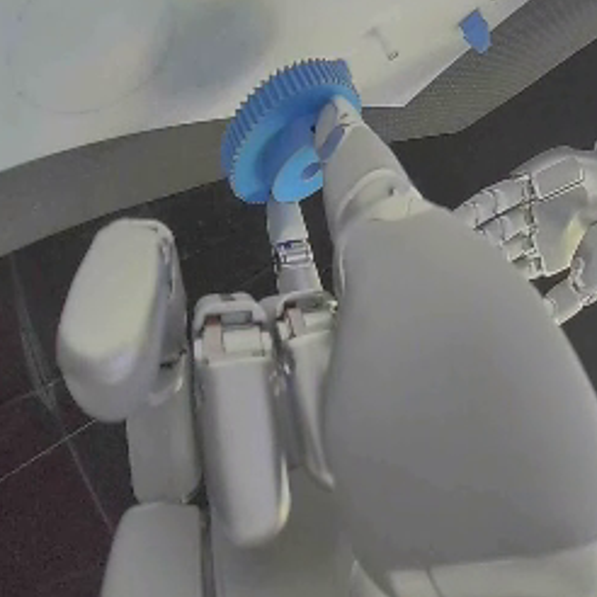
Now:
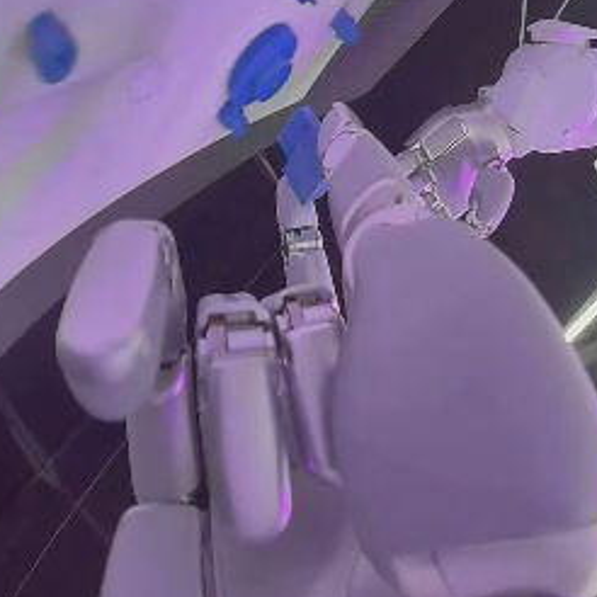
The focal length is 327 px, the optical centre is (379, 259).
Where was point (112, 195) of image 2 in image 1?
[172, 115]
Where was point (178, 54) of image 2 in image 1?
out of view
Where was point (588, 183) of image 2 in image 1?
out of view
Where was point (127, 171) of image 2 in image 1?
[197, 91]
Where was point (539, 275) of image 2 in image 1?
[595, 376]
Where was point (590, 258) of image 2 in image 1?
out of view
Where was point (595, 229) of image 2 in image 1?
out of view
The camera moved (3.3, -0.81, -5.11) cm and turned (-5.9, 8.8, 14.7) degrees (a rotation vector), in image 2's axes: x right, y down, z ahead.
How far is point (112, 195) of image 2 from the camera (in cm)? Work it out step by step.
In image 1: (172, 115)
Lens distortion: too large to triangulate
Estimated depth: about 17.3 cm
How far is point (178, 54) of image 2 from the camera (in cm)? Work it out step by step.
In image 1: out of view, so can't triangulate
Estimated depth: about 13.9 cm
